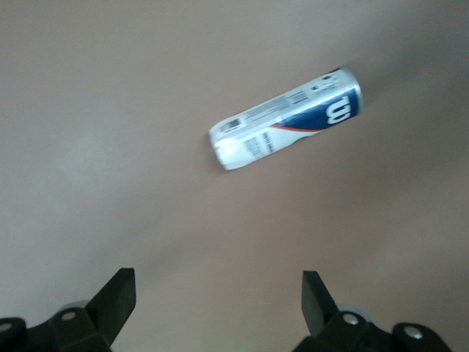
### In the wrist view, how should the gripper be shifted to sit in line with the can at (325, 102) (centimetres)?
right by 12.9 / up by 14.6

### What distance along the pointing axis separates the jaws from the can at (325, 102) (centimetres)?
23.3

